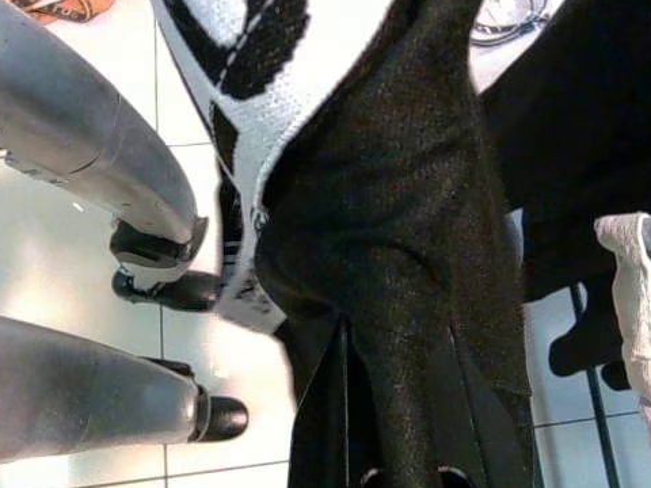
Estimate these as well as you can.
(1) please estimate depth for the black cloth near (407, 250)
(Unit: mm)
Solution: roughly 77 millimeters
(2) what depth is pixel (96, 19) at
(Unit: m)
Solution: roughly 0.907 meters
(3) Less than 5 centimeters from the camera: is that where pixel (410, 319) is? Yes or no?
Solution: no
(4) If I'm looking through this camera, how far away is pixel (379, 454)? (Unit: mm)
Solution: roughly 69 millimeters
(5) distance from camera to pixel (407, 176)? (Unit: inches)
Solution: roughly 3.0 inches
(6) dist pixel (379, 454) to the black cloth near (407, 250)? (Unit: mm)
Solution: roughly 27 millimeters
